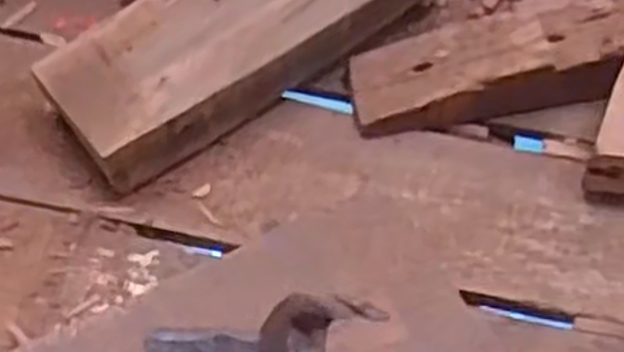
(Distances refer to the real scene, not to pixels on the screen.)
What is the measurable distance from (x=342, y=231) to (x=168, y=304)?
125 mm

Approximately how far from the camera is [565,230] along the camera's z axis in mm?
755

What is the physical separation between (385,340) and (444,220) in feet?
0.548

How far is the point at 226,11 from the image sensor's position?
75.5 centimetres

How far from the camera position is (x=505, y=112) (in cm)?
78.9

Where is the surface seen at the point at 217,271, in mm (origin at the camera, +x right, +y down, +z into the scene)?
(-62, 63, 648)

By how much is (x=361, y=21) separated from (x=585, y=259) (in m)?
0.249

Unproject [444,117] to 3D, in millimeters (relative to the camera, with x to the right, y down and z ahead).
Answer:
(102, -45, 786)

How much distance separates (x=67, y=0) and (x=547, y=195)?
43.6 centimetres

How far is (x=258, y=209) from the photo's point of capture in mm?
758

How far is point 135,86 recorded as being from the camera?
2.336 feet

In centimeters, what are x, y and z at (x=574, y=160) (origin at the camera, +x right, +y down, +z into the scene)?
(19.9, -1.1, 77.4)

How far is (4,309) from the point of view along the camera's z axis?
717mm

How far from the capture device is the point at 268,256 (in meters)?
0.652

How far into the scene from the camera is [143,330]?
626 mm

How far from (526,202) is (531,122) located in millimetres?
75

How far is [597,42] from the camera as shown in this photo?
0.777m
